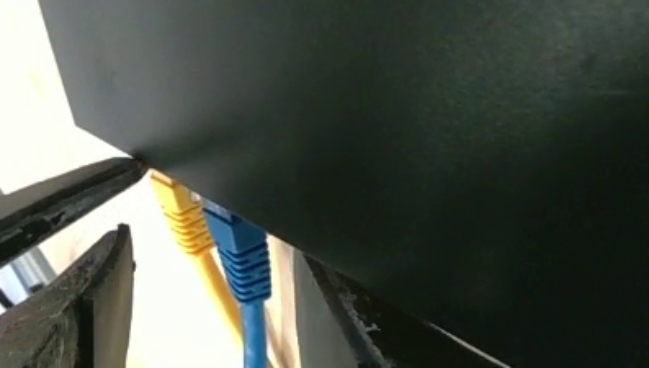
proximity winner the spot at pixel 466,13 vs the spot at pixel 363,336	The spot at pixel 466,13.
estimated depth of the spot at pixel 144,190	9.4 inches.
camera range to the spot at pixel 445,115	2.9 inches.
